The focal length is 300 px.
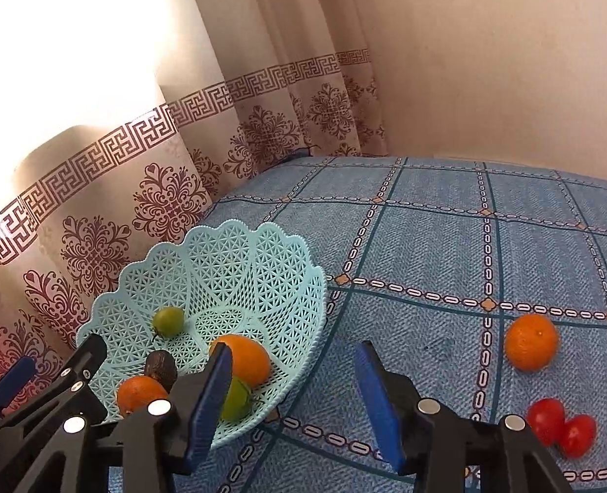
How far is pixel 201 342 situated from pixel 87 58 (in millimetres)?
412

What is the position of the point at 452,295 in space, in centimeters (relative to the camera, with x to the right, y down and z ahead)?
(12.1, 3.7, 22.2)

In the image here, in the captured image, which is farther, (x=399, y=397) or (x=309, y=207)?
(x=309, y=207)

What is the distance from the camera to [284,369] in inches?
7.47

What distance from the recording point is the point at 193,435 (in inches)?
2.47

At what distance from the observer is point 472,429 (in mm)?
63

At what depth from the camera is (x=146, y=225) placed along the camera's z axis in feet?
1.36

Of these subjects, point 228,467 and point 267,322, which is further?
point 267,322

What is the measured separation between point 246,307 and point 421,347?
15.3 cm

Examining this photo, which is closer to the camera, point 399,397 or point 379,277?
point 399,397

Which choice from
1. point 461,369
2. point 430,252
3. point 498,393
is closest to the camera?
point 498,393

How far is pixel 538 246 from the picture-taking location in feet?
0.75

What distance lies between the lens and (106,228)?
0.38 m

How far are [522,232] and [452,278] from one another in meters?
0.11

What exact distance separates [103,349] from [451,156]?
110.6 centimetres

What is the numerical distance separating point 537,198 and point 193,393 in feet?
1.33

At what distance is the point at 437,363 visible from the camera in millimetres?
181

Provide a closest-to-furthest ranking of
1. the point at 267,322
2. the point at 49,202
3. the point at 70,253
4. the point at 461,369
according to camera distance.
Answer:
1. the point at 461,369
2. the point at 267,322
3. the point at 49,202
4. the point at 70,253

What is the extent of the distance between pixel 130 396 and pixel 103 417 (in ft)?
0.19

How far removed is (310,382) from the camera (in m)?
0.19

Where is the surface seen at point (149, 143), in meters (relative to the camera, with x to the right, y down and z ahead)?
(-0.205, -0.143, 0.354)

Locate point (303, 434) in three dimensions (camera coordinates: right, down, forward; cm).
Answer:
(0.1, 11.6, 16.2)

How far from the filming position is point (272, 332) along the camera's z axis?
0.765 feet
